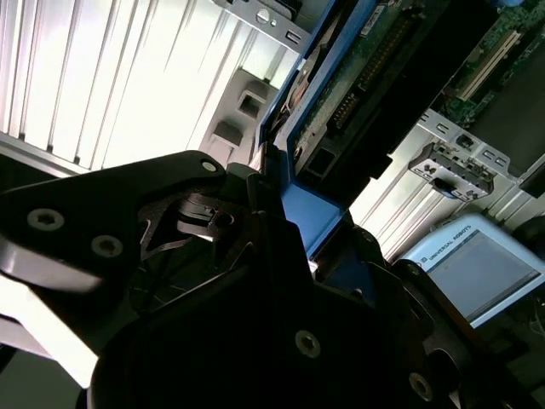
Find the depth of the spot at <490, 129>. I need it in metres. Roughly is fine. It's about 0.41 metres away.
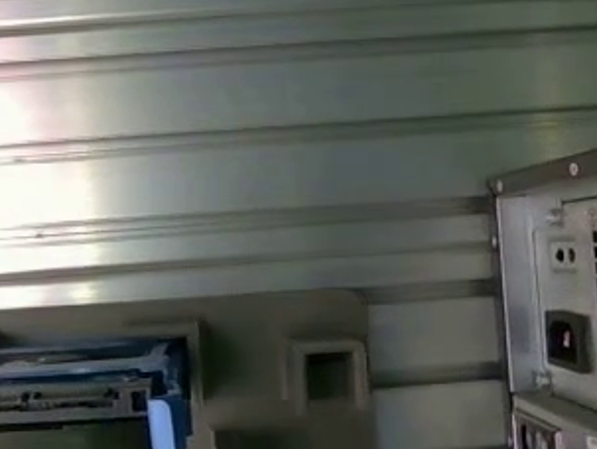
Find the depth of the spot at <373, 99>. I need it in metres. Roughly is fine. It's about 0.38 metres away.
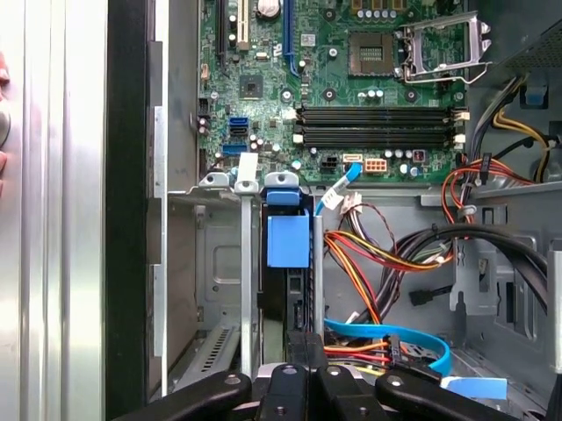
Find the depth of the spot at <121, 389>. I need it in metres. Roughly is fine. It's about 0.16 metres away.
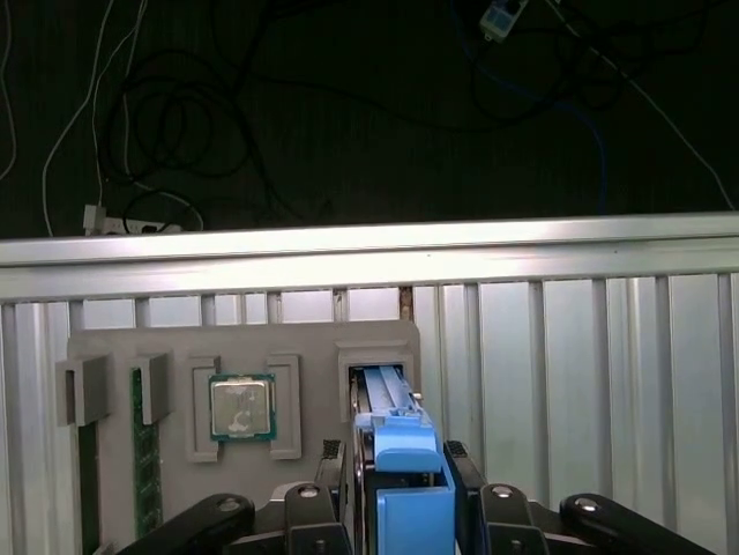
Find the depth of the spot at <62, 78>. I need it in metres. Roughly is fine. It's about 1.12 metres away.
